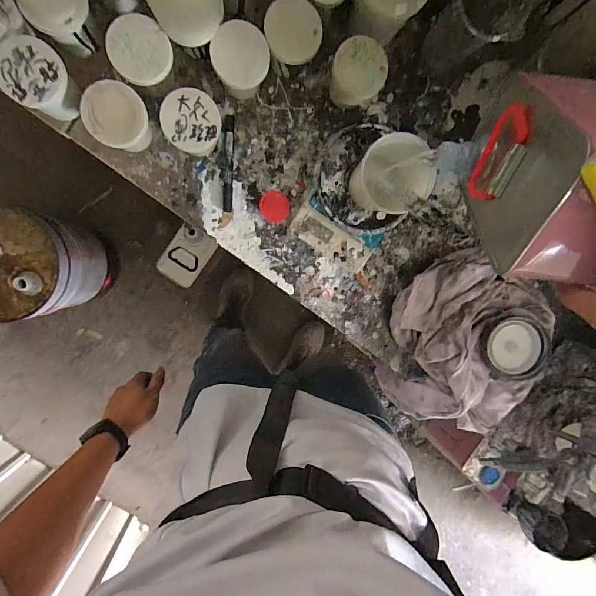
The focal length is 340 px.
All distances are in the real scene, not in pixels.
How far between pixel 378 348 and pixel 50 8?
2.020ft

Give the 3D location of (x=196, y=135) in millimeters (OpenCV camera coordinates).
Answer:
(-129, -205, 432)

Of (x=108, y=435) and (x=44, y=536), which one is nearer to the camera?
(x=44, y=536)

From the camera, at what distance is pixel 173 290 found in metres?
1.184

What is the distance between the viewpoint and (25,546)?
1.092ft

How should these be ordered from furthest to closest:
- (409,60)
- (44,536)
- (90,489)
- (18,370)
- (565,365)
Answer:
(18,370) → (565,365) → (409,60) → (90,489) → (44,536)

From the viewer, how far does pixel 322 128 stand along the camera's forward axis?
0.521 m

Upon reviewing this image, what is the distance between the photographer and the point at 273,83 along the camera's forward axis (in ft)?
1.654

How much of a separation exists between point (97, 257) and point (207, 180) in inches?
27.57

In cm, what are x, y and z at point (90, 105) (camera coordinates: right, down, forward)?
(-25.0, -23.2, 41.1)

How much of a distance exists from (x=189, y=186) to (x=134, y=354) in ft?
3.007

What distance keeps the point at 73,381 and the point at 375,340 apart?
107.7 centimetres

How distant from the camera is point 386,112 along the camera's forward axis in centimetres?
52.5

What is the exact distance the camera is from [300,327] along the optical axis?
127.7 centimetres

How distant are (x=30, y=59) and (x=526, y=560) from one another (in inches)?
91.26

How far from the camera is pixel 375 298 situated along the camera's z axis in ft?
1.877

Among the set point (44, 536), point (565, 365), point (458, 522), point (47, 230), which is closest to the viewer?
point (44, 536)

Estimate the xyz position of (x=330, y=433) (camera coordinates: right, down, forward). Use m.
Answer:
(0.038, 0.156, 0.391)

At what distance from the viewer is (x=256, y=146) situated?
510 millimetres

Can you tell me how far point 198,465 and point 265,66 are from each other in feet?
1.597

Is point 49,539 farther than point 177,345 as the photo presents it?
No

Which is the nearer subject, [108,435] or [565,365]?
[108,435]

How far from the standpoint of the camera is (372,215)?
50.9 cm
